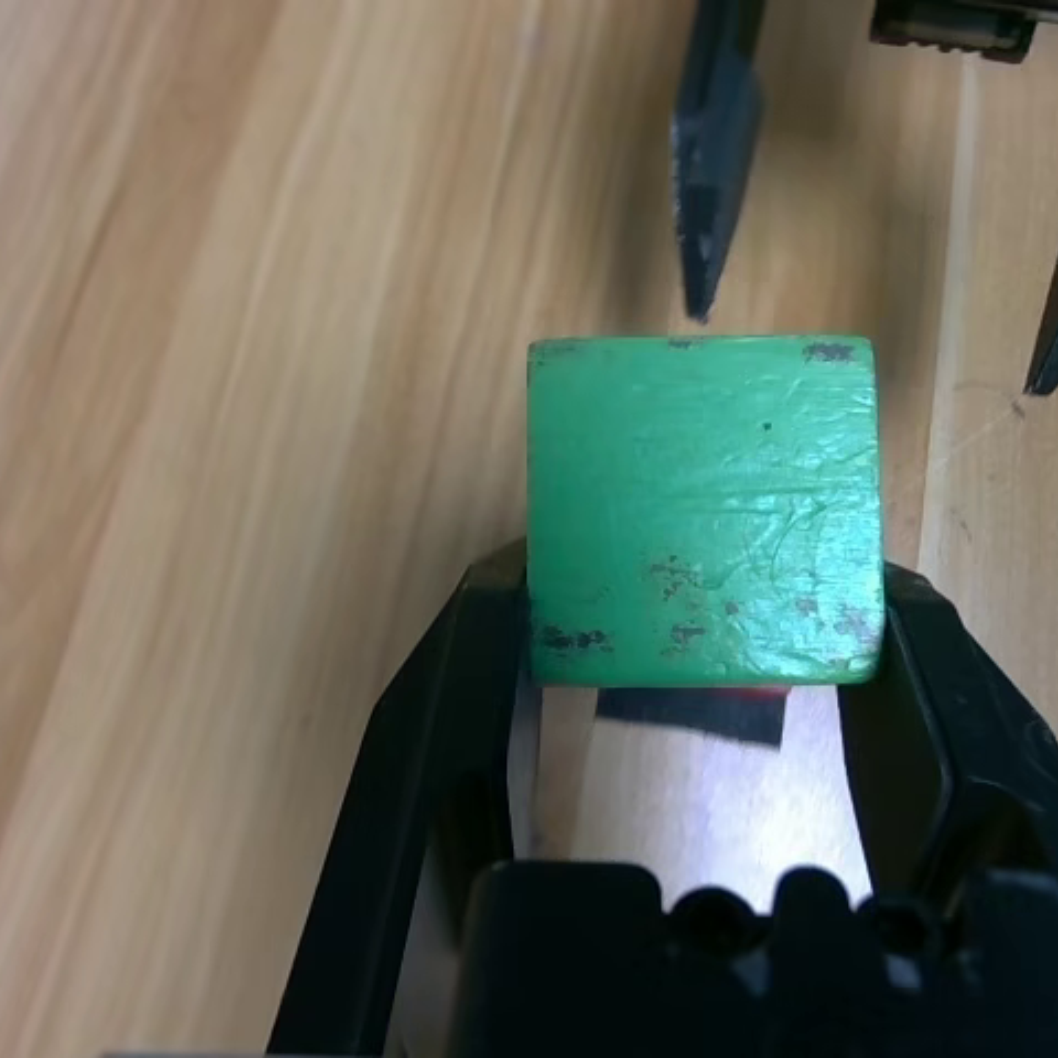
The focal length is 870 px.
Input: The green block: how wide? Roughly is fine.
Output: Around 38mm, I'd say.
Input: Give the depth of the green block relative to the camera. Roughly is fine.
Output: It's roughly 93mm from the lens.
